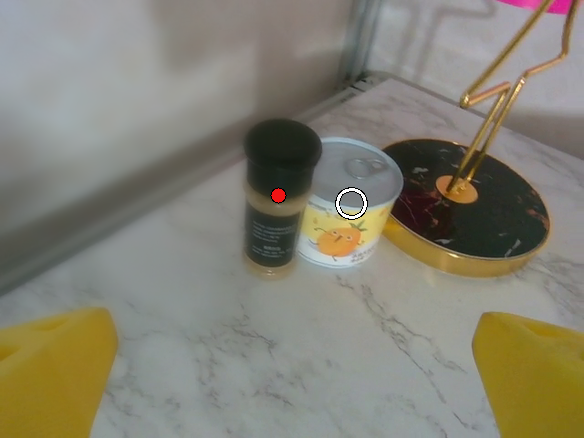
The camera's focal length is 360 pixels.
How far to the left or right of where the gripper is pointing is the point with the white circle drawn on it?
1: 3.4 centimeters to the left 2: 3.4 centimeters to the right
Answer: 2
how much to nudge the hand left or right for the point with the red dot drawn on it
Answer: 0.9 centimeters to the left.
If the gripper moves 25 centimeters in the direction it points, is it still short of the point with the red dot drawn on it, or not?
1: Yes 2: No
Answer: 2
